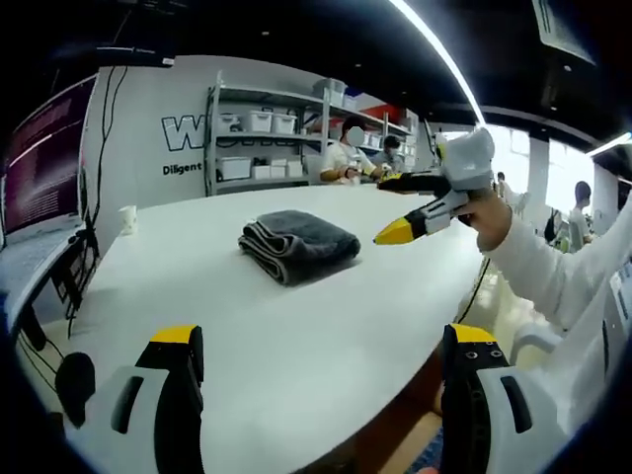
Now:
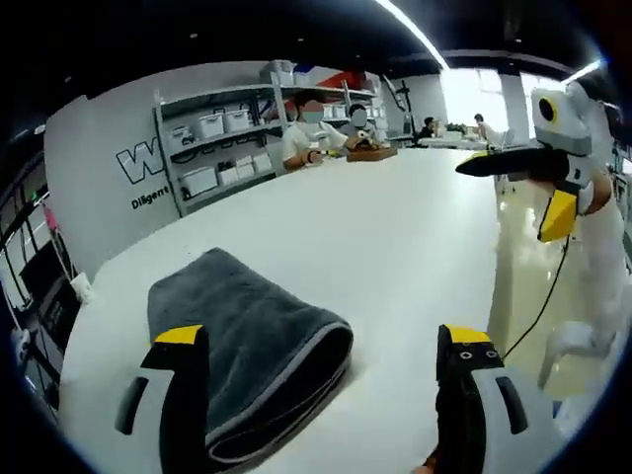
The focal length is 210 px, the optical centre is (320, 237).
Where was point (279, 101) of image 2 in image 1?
[326, 117]
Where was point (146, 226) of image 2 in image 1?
[171, 194]
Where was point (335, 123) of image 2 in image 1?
[367, 151]
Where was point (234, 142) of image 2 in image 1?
[273, 143]
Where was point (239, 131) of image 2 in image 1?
[282, 135]
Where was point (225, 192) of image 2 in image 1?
[256, 185]
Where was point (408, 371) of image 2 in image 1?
[429, 295]
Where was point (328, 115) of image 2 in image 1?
[365, 141]
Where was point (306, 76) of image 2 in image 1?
[353, 100]
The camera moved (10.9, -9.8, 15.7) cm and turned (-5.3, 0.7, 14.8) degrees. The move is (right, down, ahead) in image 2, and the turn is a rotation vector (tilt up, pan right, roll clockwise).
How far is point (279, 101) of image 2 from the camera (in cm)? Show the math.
In image 1: (326, 117)
Lens distortion: too large to triangulate
Depth by eye ≈ 224.0 cm
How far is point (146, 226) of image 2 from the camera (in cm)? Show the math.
In image 1: (171, 194)
Lens distortion: too large to triangulate
Depth by eye ≈ 190.0 cm
